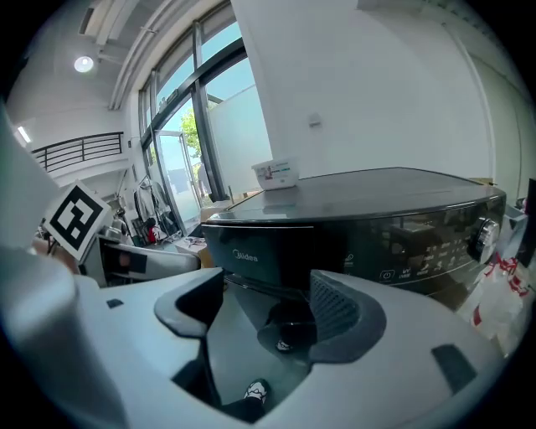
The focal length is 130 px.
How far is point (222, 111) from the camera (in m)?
1.314
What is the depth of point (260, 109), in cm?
113.7
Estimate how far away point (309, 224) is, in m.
0.133
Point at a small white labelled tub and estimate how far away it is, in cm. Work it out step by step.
Pixel: (275, 174)
Opposite edges: (256, 178), (298, 171)
Apparent size = √((298 − 256)² + (178 − 171)²) = 43 px
Physical size ≈ 14.0 cm
Depth = focal length × physical size ÷ apparent size = 130 × 14.0 ÷ 43 = 42.3 cm
